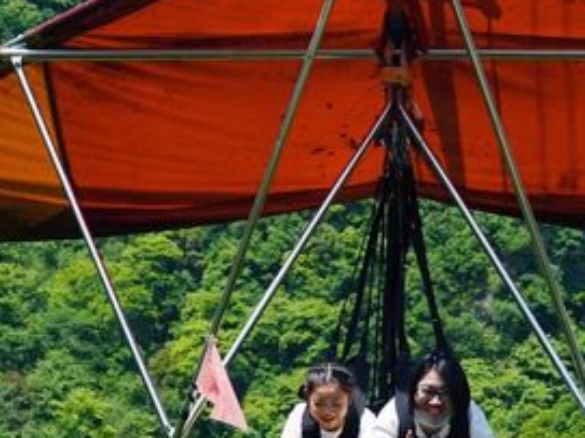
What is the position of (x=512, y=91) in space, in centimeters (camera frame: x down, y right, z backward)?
(-69, 119, -1303)

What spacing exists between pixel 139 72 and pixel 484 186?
263 centimetres

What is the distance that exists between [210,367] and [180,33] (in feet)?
6.72

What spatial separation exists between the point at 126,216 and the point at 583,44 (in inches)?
134

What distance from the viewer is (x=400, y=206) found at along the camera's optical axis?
12.4m

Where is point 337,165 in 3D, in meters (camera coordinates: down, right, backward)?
(-0.32, 0.27, -14.22)

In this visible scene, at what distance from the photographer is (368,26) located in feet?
40.7

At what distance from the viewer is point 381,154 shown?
14295 millimetres

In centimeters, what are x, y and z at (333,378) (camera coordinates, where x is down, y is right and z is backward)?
(73, 19, -1108)

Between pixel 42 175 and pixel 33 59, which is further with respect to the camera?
pixel 42 175

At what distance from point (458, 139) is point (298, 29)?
2.02m

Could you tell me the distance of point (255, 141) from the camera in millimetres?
13783

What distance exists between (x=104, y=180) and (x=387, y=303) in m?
2.46

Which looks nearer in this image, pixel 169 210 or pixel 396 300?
pixel 396 300

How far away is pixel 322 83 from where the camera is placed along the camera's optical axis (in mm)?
13227

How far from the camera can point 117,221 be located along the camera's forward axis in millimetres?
14270

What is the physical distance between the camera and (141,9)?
11473 mm

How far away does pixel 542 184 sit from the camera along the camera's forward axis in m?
13.9

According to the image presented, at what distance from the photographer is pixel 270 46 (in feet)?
40.1

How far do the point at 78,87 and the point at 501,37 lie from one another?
7.34 ft
